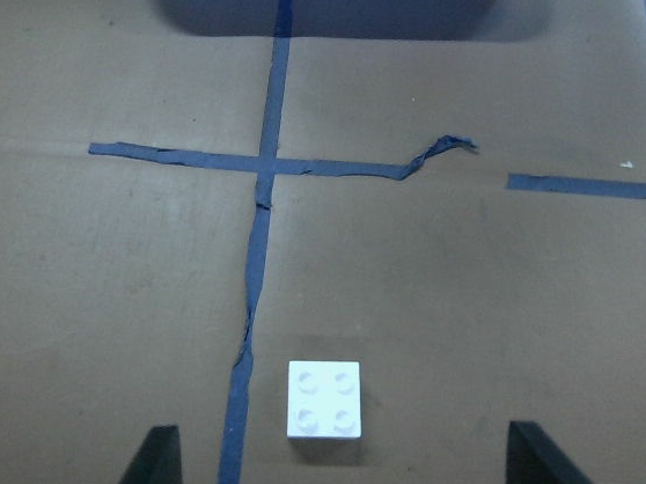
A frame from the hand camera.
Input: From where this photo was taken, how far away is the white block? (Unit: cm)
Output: approx. 23.8cm
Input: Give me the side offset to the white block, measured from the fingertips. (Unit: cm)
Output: left by 0.2cm
